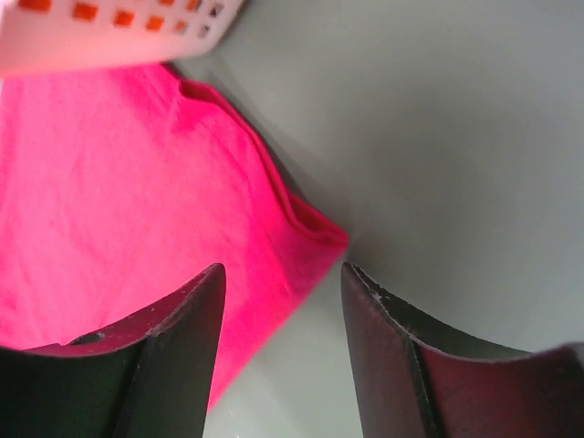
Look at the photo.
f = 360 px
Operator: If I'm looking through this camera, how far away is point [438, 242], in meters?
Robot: Roughly 0.131 meters
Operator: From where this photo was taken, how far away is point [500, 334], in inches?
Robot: Roughly 4.9 inches
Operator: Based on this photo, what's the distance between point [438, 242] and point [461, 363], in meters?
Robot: Roughly 0.087 meters
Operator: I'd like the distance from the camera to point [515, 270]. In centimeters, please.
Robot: Roughly 11.8 centimeters
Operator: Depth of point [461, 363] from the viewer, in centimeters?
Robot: Roughly 5.0 centimeters
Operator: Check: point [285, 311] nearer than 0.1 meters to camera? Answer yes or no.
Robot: No
